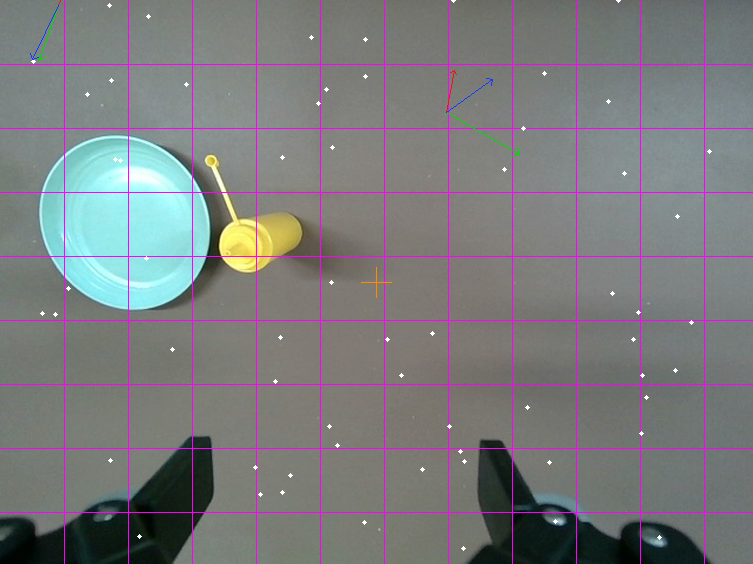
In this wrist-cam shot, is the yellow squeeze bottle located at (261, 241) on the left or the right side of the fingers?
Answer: left
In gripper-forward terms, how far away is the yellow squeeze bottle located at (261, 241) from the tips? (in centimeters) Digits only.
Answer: 24.4
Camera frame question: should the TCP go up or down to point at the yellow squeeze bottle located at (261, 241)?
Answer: up
